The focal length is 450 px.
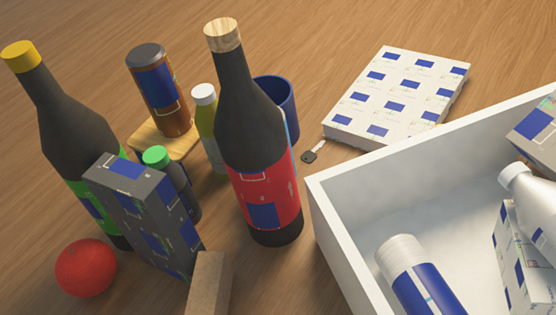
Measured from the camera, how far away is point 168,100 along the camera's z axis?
61.6cm

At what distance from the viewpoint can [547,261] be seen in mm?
436

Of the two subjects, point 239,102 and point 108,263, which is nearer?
point 239,102

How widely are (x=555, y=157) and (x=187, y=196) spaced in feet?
1.389

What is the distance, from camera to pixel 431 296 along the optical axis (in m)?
0.451

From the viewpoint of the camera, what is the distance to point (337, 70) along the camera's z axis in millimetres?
822

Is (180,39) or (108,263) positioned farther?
(180,39)

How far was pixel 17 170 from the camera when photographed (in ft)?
2.545

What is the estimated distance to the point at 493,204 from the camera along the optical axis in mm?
574

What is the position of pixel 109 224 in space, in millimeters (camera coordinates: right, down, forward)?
(-213, 84, 573)

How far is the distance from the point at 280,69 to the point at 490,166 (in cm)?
41.8

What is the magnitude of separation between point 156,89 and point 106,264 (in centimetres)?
23.0

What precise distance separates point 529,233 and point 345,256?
17.4cm

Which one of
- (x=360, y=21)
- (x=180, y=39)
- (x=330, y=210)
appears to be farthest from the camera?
(x=180, y=39)

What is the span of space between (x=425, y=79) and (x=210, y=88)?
353 millimetres

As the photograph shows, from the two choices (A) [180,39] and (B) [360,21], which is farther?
(A) [180,39]

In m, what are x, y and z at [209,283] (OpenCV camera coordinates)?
(-0.077, 0.143, 0.511)

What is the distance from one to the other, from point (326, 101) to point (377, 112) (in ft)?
0.355

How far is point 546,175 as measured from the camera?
0.504 metres

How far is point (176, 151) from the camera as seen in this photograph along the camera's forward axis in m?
0.646

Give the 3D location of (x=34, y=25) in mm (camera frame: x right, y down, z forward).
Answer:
(-623, -336, 1155)

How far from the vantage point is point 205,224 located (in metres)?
0.631

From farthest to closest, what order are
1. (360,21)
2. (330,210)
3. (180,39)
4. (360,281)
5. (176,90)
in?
1. (180,39)
2. (360,21)
3. (176,90)
4. (330,210)
5. (360,281)
